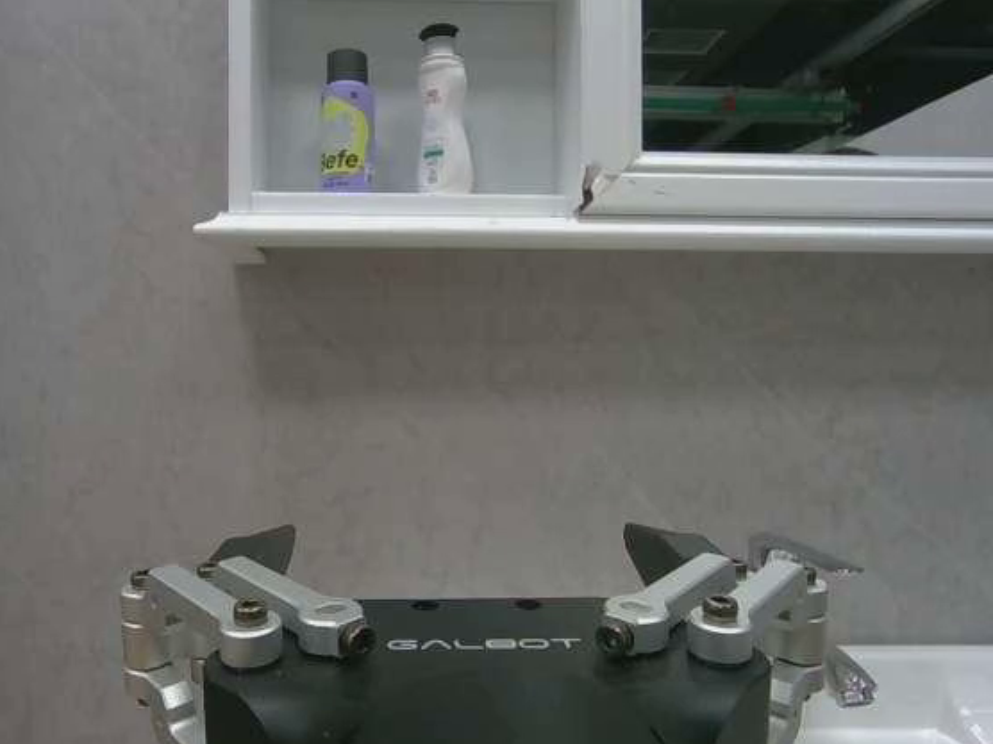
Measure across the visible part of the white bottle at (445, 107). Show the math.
Actual size ≈ 14.0 cm
Opposite edges: (445, 24), (445, 193)
Size in the image = 193 - 24 = 169 px
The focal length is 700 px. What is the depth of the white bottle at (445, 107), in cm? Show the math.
Depth = focal length × actual size / size in the image = 700 × 14.0 / 169 = 58.0 cm
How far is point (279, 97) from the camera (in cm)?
64.5
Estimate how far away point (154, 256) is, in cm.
64.5
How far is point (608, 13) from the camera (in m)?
0.544
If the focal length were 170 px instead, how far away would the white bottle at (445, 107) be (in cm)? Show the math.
Depth = focal length × actual size / size in the image = 170 × 14.0 / 169 = 14.1 cm
